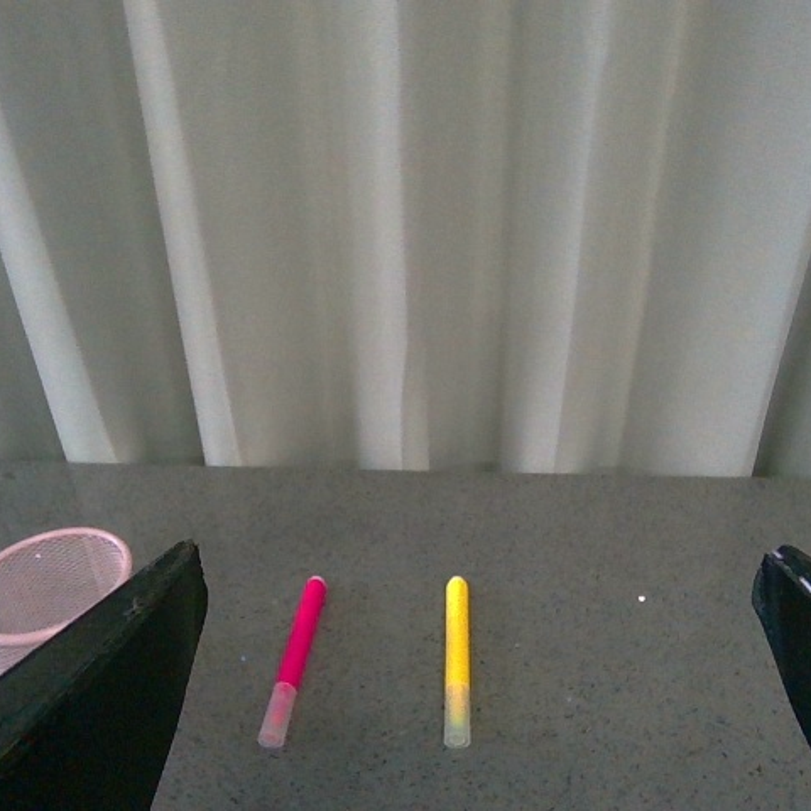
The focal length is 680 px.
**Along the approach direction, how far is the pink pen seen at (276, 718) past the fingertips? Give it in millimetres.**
About 183 mm, forward only.

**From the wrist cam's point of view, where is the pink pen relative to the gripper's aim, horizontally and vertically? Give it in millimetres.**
Roughly 92 mm left and 294 mm down.

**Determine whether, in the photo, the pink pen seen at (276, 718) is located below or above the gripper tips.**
In the photo, the pink pen seen at (276, 718) is below the gripper tips.

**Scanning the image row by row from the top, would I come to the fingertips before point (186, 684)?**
Yes.

